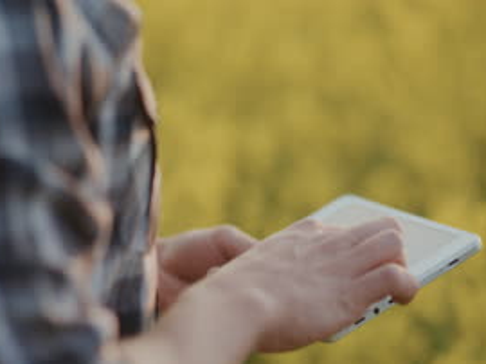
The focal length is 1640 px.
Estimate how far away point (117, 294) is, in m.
1.046
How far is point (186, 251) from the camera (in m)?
1.299
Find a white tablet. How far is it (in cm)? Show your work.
Position in the image: (416, 244)
Edge pixels: (312, 217), (467, 258)
Size in pixels = sqrt((467 - 312)^2 + (258 - 217)^2) = 160 px
Actual size: about 13.0 cm
Distance = focal length * actual size / size in pixels = 1640 * 13.0 / 160 = 133.2 cm
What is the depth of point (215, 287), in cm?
106.5
